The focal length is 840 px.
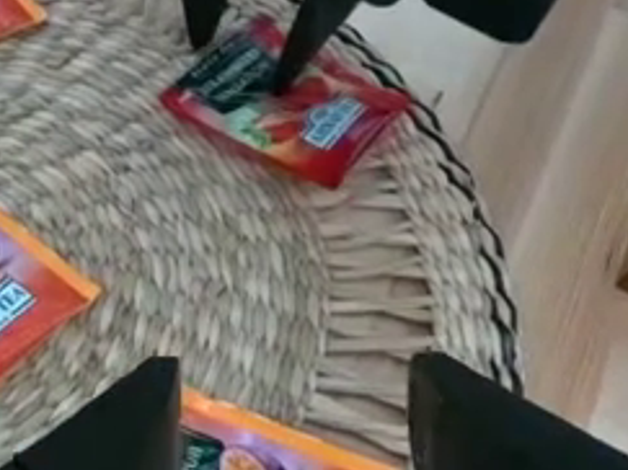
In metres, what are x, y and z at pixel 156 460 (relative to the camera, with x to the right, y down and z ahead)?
(-0.016, 0.023, 0.083)

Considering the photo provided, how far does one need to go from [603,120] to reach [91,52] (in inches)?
8.27

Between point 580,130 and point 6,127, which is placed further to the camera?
point 580,130

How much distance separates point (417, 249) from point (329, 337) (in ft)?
0.159

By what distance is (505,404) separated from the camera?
3.55 inches

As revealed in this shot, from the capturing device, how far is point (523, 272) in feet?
1.011

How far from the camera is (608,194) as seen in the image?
0.338m

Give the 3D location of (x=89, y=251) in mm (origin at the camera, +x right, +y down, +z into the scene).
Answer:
(-73, 5, 264)

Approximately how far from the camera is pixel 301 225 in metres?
0.290

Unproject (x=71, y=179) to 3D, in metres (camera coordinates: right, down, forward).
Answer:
(-0.082, -0.019, 0.276)

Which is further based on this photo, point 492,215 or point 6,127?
point 492,215

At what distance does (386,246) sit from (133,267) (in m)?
0.088

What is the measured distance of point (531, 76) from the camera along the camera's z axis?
367mm

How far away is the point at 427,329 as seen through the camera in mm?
280

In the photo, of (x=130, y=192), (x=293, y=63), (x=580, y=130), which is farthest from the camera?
(x=580, y=130)

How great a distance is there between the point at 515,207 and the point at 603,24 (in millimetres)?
124

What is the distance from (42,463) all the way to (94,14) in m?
0.280

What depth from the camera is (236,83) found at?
310 mm

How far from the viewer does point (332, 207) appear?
0.297m

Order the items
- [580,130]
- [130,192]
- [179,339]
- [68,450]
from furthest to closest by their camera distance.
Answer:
[580,130] > [130,192] > [179,339] > [68,450]

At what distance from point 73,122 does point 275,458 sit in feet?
0.452

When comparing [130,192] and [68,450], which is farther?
[130,192]

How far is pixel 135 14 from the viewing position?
1.080ft
